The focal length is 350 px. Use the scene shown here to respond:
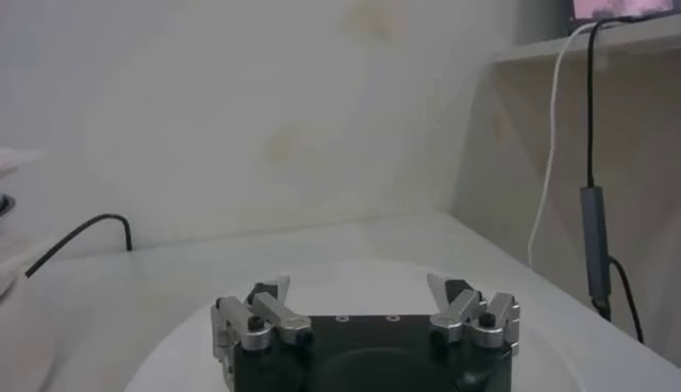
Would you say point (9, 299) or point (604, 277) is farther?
point (604, 277)

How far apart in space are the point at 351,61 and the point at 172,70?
0.843ft

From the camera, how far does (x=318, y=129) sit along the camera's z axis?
55.1cm

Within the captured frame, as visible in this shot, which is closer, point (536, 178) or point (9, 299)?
point (9, 299)

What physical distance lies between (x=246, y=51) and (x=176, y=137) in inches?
6.36

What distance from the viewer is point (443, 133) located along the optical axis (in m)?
0.59

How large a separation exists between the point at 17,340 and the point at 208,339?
0.436 feet

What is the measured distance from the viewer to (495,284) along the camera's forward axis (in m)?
0.39

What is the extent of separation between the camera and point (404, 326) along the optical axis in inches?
6.13

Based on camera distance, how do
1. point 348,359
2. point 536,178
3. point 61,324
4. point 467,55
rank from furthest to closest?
point 536,178, point 467,55, point 61,324, point 348,359

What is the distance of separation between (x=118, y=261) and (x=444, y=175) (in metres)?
0.53

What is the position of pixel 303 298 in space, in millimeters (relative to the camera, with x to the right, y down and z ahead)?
(-42, 103, 375)

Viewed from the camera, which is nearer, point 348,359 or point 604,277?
point 348,359

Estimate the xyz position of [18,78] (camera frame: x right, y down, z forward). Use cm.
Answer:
(-43.1, -16.5, 46.2)

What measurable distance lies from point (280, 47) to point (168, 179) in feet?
0.84

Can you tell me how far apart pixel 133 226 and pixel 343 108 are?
37.1 centimetres

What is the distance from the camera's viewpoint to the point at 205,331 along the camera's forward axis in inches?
12.48

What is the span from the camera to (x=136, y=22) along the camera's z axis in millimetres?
463

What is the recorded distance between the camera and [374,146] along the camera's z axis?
576 mm

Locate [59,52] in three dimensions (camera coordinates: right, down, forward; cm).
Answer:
(-37.8, -19.9, 46.1)

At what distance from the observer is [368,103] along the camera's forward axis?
1.822 feet

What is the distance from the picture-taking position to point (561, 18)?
576 mm

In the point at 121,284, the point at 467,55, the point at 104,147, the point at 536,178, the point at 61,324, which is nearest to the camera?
the point at 61,324
